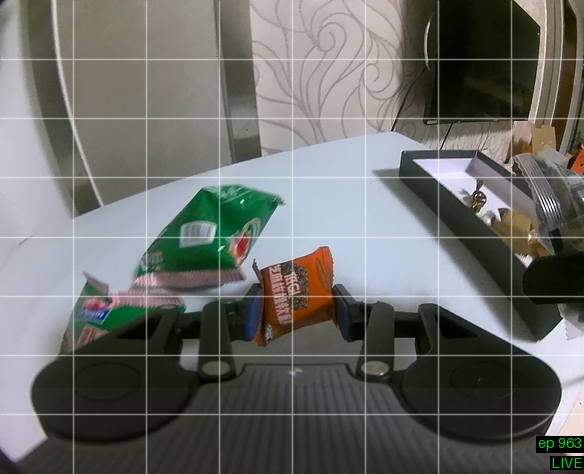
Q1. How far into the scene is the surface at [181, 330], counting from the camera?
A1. 0.083 m

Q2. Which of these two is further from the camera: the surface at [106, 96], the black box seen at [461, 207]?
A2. The surface at [106, 96]

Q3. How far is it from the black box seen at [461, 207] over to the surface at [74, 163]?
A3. 0.576 m

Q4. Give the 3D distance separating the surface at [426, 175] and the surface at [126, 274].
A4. 0.361 m

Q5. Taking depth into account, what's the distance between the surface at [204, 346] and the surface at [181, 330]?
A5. 0.018 m

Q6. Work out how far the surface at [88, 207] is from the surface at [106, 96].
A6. 0.206 m

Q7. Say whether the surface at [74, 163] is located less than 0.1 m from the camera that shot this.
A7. No

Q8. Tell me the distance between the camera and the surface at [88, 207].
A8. 0.395 m

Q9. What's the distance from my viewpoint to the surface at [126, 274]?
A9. 0.237 m

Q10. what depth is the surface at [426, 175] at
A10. 0.303 m

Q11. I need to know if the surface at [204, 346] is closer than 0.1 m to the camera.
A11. Yes

